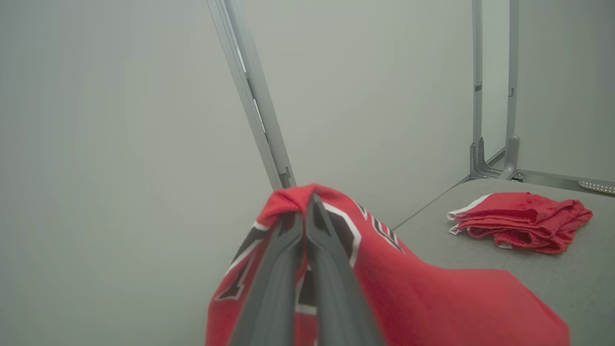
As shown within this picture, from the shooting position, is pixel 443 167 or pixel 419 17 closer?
pixel 419 17

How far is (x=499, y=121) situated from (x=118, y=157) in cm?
136.4

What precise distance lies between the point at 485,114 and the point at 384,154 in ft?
2.063

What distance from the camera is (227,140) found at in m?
0.538

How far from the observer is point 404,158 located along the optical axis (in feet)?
2.907

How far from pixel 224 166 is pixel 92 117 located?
24.8 centimetres

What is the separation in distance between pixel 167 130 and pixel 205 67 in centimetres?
15.3

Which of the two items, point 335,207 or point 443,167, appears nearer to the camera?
point 335,207

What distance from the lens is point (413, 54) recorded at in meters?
0.794

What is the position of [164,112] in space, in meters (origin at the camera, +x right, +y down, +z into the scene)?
(-0.279, -0.110, 0.455)

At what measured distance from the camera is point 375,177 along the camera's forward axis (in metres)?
0.828

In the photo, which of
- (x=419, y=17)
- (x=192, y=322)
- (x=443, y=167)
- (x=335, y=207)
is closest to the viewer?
(x=335, y=207)

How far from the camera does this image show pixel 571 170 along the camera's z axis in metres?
0.855

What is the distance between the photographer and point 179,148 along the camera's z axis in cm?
48.1

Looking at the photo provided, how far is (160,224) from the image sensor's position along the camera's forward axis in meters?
0.480

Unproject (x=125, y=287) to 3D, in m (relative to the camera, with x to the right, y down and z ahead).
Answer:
(-0.362, 0.235, 0.457)

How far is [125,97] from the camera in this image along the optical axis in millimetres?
415
